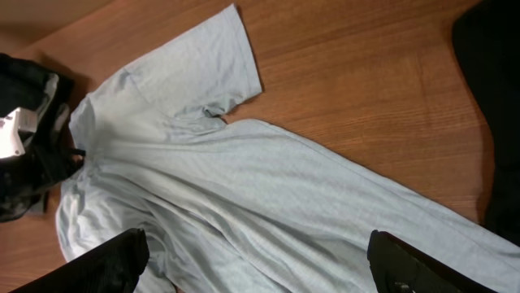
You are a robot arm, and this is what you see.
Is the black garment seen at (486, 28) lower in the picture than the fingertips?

No.

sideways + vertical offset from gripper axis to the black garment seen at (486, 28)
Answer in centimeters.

You'd move 25.1 centimeters to the right and 6.8 centimeters up.

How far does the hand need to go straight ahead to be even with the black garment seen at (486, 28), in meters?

0.246 meters or so.

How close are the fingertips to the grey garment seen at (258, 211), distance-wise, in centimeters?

27.0 centimeters in a straight line.

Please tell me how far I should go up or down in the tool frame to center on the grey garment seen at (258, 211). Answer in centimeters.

The up/down offset of the grey garment seen at (258, 211) from the tool axis, in the gripper's frame, is 15.9 centimeters down.

